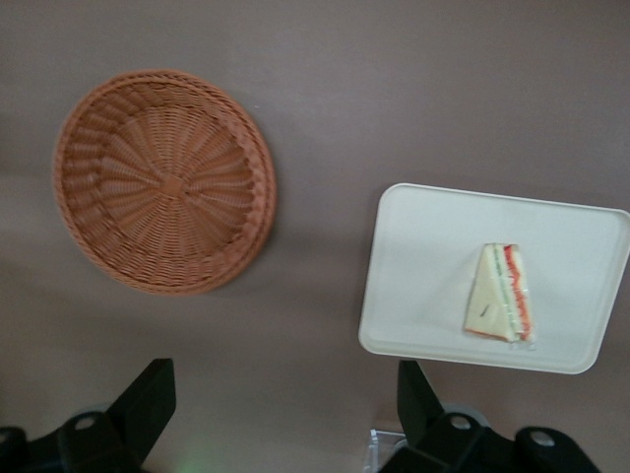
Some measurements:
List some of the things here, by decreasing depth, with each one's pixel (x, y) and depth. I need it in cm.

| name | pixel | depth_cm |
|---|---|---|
| clear plastic object | [383, 444] | 63.8 |
| white plastic tray | [427, 242] | 56.7 |
| brown wicker basket | [161, 178] | 53.4 |

